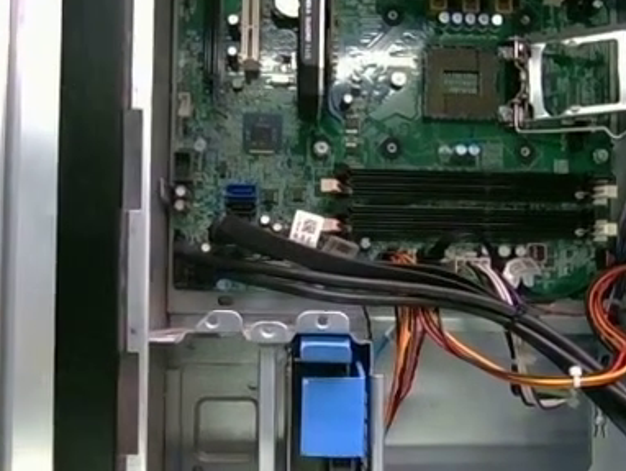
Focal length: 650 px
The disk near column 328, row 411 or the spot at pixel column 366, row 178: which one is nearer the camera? The disk near column 328, row 411
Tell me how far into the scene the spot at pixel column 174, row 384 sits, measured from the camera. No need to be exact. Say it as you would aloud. Thirty-six centimetres
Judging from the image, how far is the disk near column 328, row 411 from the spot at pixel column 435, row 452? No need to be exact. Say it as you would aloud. Eighteen centimetres
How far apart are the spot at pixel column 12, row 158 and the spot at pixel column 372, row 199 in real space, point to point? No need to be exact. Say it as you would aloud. Twenty-one centimetres
